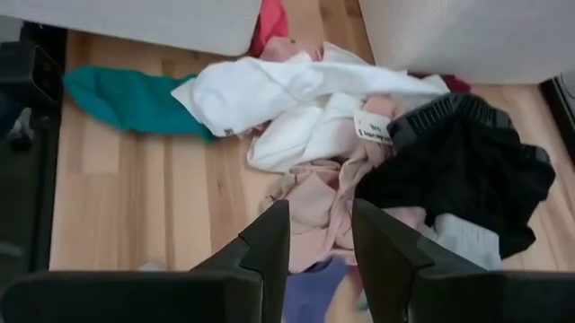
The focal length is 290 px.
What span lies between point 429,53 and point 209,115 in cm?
27.0

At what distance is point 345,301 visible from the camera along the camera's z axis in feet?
1.015

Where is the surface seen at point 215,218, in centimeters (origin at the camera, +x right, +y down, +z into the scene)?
(-8.0, 5.8, 30.6)

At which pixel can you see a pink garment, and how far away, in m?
(314, 202), 0.291 m

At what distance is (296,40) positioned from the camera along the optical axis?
0.403m

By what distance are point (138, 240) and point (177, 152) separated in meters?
0.096

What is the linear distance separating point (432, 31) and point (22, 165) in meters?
0.439

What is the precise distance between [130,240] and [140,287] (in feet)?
0.945

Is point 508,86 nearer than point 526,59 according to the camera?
No

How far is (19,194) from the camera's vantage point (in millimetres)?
269

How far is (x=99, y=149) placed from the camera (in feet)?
0.976

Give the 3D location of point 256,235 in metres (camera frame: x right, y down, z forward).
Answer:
(-0.009, 0.019, 0.075)

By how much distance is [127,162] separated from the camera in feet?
0.987

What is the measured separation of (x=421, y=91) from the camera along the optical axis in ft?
1.054

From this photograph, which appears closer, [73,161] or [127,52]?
[73,161]

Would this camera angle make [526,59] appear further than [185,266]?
Yes

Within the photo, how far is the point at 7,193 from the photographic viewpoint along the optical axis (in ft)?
0.875

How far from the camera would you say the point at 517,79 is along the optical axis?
459 millimetres
